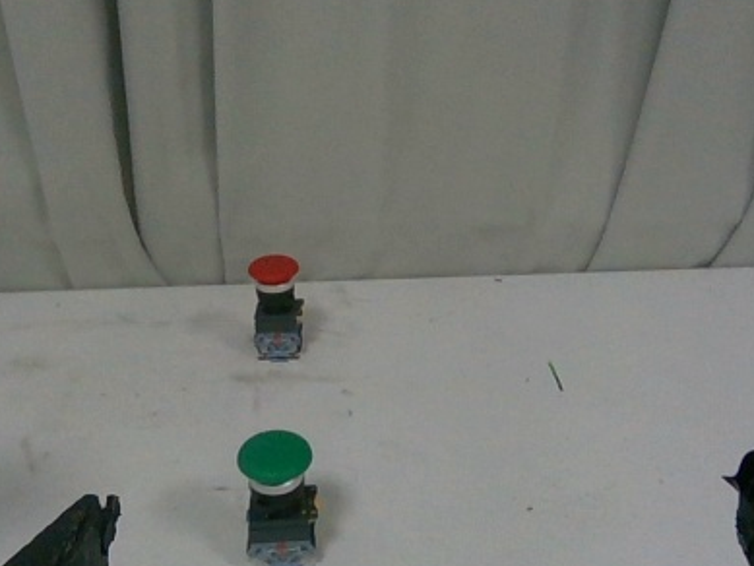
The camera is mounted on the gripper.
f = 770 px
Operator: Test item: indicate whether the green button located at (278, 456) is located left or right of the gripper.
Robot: left
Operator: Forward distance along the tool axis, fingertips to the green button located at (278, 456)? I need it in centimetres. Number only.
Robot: 23
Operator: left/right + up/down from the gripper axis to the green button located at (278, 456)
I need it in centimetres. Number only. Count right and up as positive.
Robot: -4, -19
